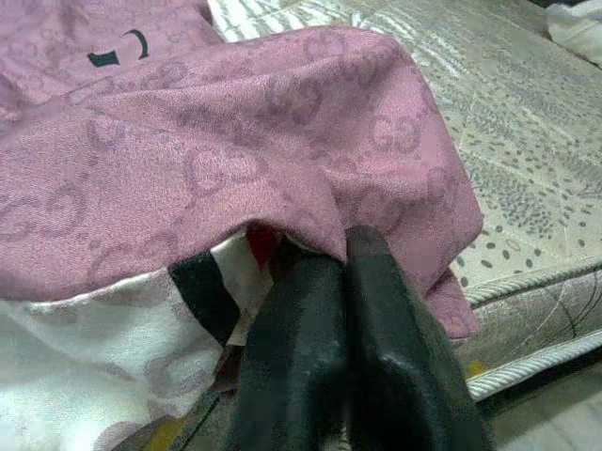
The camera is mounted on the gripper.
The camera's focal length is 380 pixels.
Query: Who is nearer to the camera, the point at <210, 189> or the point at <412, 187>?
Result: Pretty sure it's the point at <210, 189>.
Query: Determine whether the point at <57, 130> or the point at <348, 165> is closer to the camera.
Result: The point at <57, 130>, it seems.
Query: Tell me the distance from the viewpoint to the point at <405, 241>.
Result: Estimated at 12.4 cm.
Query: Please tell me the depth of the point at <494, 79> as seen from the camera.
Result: It's roughly 53.6 cm from the lens.
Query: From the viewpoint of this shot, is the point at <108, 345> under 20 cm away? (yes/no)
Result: yes
